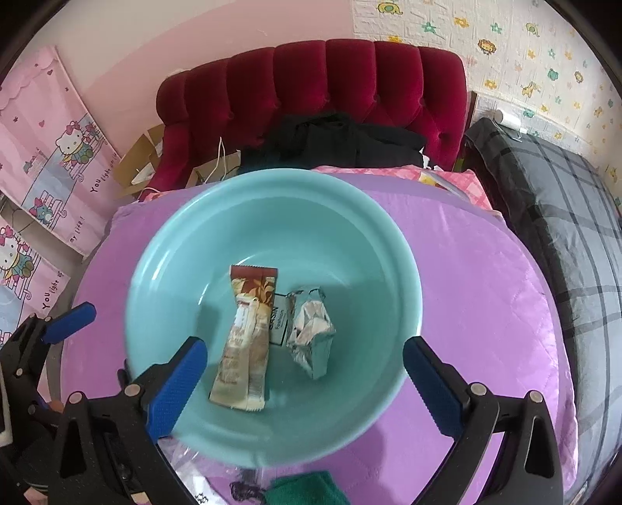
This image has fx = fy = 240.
[INFO] distance from camera to pixel (425,429): 18.0 centimeters
[INFO] nearest pick (pixel (242,420), pixel (456,109)): pixel (242,420)
[INFO] farther from camera (pixel (360,373) vs pixel (308,240)): pixel (308,240)
[INFO] distance from camera to pixel (177,131): 77.3 centimeters
[INFO] distance from camera to pixel (210,364): 24.3 centimeters
[INFO] est. distance pixel (425,429) to pixel (242,420): 18.1 centimeters
